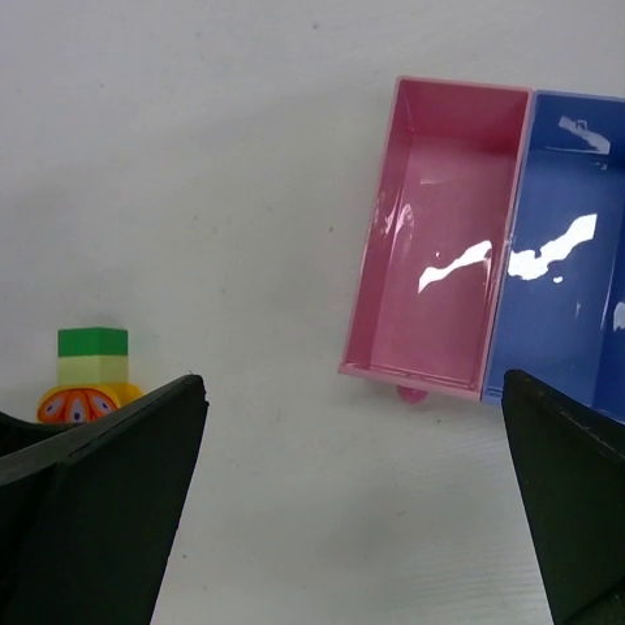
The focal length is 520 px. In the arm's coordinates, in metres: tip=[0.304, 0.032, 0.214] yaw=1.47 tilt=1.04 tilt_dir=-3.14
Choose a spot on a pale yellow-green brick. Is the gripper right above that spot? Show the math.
Pale yellow-green brick: at (77, 370)
Going straight down, the gripper lands at: (401, 389)
Error right in the picture: about -0.222 m
Error up in the picture: about 0.016 m
Picture right, in the arm's axes = (cos(yaw), sin(yaw)) = (cos(1.47), sin(1.47)) = (0.101, 0.995)
Picture up, in the arm's axes = (-sin(yaw), cos(yaw)) = (-0.995, 0.101)
Move = error right * picture right + error up * picture up = -0.222 * (0.101, 0.995) + 0.016 * (-0.995, 0.101) = (-0.038, -0.219) m
Goal = tip + move = (0.304, 0.032) + (-0.038, -0.219) = (0.266, -0.187) m
Distance to move = sqrt((-0.038)^2 + (-0.219)^2) = 0.222 m
Lined up (within 0.02 m)? 0.222 >= 0.02, so no
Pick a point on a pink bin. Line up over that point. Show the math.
Pink bin: at (430, 279)
Going straight down, the gripper lands at: (401, 389)
Error right in the picture: about 0.012 m
Error up in the picture: about 0.072 m
Picture right, in the arm's axes = (cos(yaw), sin(yaw)) = (cos(1.47), sin(1.47)) = (0.101, 0.995)
Picture up, in the arm's axes = (-sin(yaw), cos(yaw)) = (-0.995, 0.101)
Move = error right * picture right + error up * picture up = 0.012 * (0.101, 0.995) + 0.072 * (-0.995, 0.101) = (-0.070, 0.019) m
Goal = tip + move = (0.304, 0.032) + (-0.070, 0.019) = (0.234, 0.051) m
Distance to move = sqrt((-0.070)^2 + 0.019^2) = 0.073 m
Lined up before moving (within 0.02 m)? 0.073 >= 0.02, so no
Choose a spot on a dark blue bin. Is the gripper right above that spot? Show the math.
Dark blue bin: at (581, 267)
Going straight down, the gripper lands at: (401, 389)
Error right in the picture: about 0.106 m
Error up in the picture: about 0.075 m
Picture right, in the arm's axes = (cos(yaw), sin(yaw)) = (cos(1.47), sin(1.47)) = (0.101, 0.995)
Picture up, in the arm's axes = (-sin(yaw), cos(yaw)) = (-0.995, 0.101)
Move = error right * picture right + error up * picture up = 0.106 * (0.101, 0.995) + 0.075 * (-0.995, 0.101) = (-0.064, 0.113) m
Goal = tip + move = (0.304, 0.032) + (-0.064, 0.113) = (0.240, 0.145) m
Distance to move = sqrt((-0.064)^2 + 0.113^2) = 0.130 m
Lined up (within 0.02 m)? 0.130 >= 0.02, so no
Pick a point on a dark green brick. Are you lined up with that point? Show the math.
Dark green brick: at (77, 341)
Going straight down, the gripper lands at: (401, 389)
Error right in the picture: about -0.223 m
Error up in the picture: about 0.035 m
Picture right, in the arm's axes = (cos(yaw), sin(yaw)) = (cos(1.47), sin(1.47)) = (0.101, 0.995)
Picture up, in the arm's axes = (-sin(yaw), cos(yaw)) = (-0.995, 0.101)
Move = error right * picture right + error up * picture up = -0.223 * (0.101, 0.995) + 0.035 * (-0.995, 0.101) = (-0.057, -0.218) m
Goal = tip + move = (0.304, 0.032) + (-0.057, -0.218) = (0.247, -0.186) m
Distance to move = sqrt((-0.057)^2 + (-0.218)^2) = 0.225 m
Lined up (within 0.02 m)? 0.225 >= 0.02, so no
